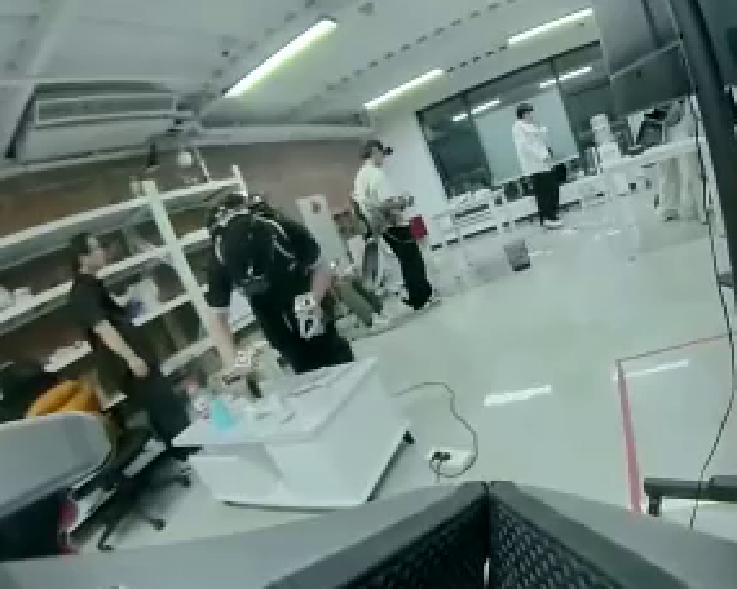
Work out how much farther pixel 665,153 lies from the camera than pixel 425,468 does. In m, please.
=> About 0.62 metres.
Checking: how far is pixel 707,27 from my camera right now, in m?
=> 0.41 metres.
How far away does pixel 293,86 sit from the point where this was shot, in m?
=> The camera is 4.66 metres from pixel 293,86.
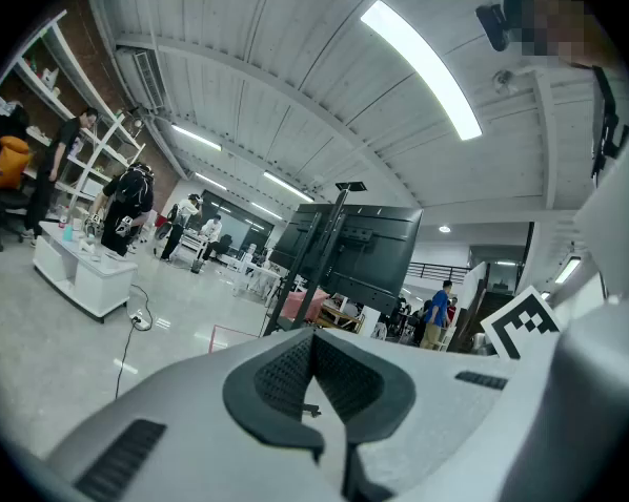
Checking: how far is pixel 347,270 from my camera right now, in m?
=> 1.01 metres.
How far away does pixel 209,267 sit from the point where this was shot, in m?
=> The camera is 4.43 metres from pixel 209,267.
